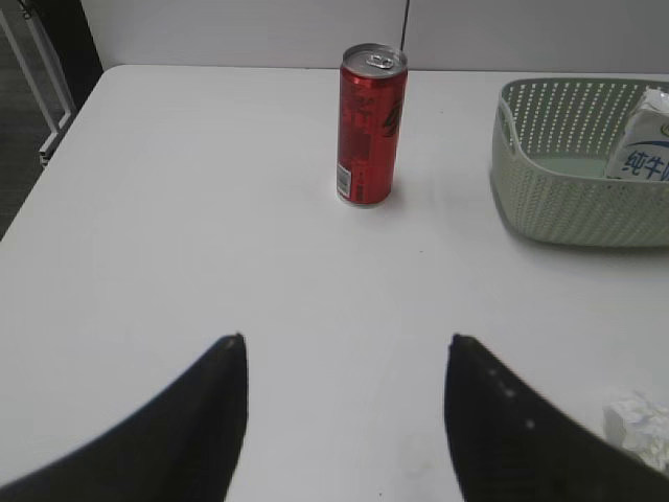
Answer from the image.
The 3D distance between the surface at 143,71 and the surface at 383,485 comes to 0.62m.
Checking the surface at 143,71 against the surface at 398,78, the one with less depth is the surface at 398,78.
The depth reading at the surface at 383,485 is 0.34m.
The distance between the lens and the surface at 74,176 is 0.56m.
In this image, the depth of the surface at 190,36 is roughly 0.70m.
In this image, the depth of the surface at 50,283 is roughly 0.45m.
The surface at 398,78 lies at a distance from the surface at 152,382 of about 0.31m.
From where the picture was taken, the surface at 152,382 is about 0.39m away.
